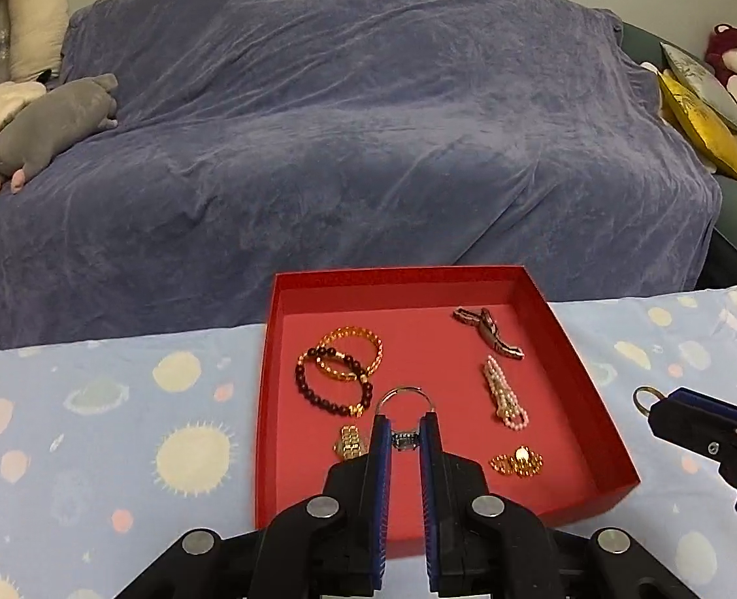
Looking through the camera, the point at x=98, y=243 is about 72cm away.
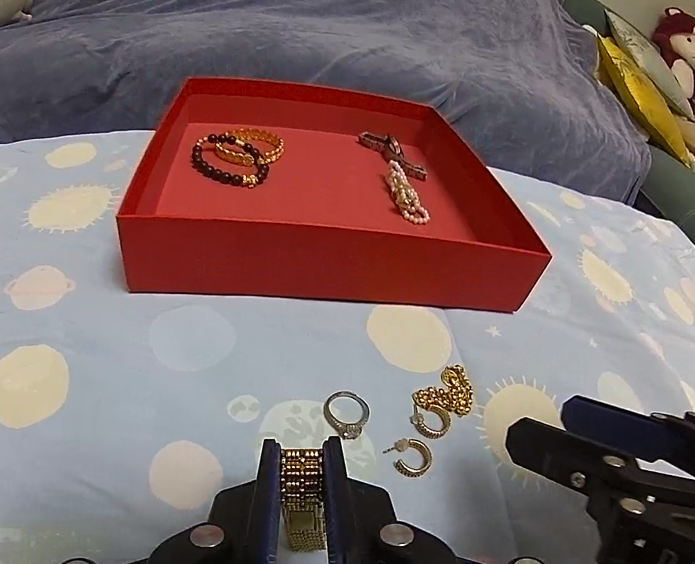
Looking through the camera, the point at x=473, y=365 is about 23cm away.
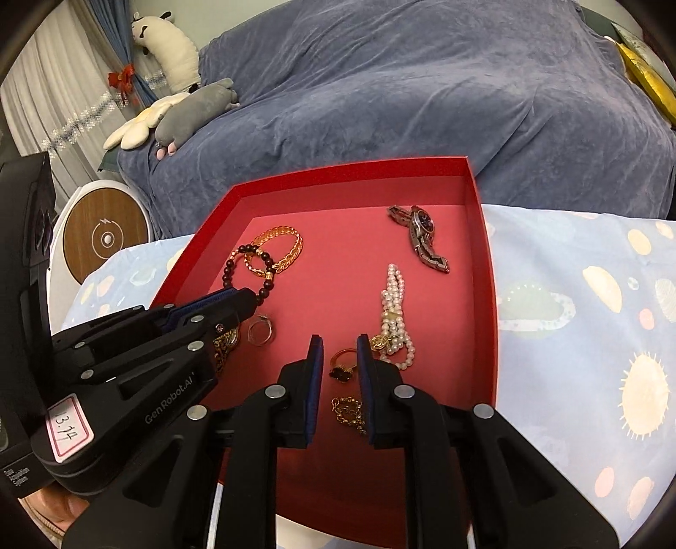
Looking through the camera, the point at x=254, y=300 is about 16cm away.
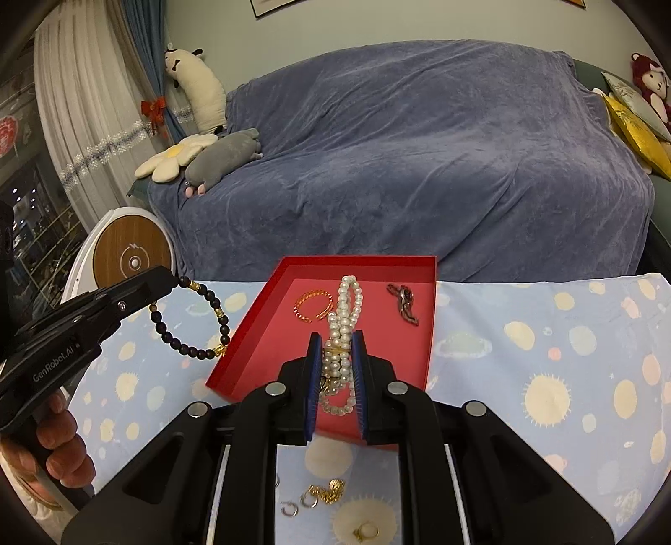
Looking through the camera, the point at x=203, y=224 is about 103cm away.
